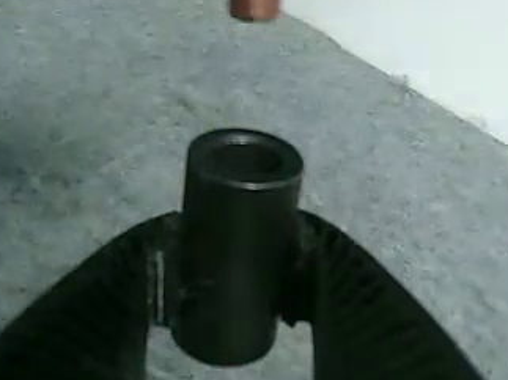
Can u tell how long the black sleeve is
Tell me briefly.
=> The estimate for the length of the black sleeve is 4.0 centimetres.
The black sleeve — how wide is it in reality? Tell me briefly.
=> For the black sleeve, the width is 2.0 centimetres.
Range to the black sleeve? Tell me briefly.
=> The z-distance from the camera to the black sleeve is 11.1 centimetres.
